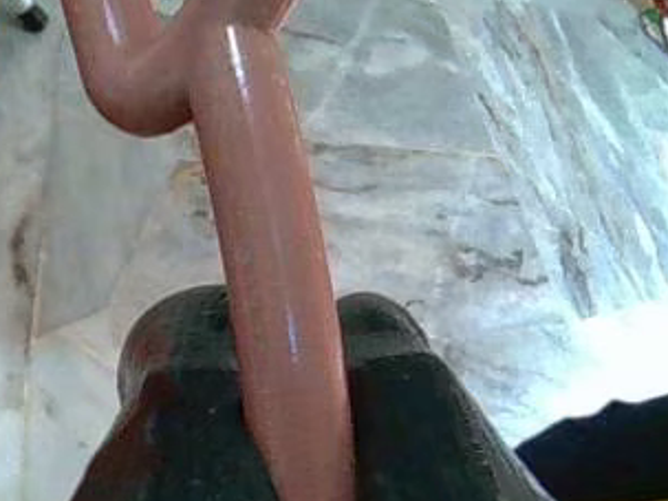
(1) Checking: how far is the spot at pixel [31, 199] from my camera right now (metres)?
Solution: That's 0.947 metres.
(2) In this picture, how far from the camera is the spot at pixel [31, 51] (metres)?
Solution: The depth is 1.024 metres.
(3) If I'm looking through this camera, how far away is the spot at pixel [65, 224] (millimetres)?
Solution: I'd say 962 millimetres.
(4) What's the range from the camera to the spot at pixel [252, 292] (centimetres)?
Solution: 6.8 centimetres.
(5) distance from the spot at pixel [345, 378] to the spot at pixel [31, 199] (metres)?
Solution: Straight line: 0.938 metres.
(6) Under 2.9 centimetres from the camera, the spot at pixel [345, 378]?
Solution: No
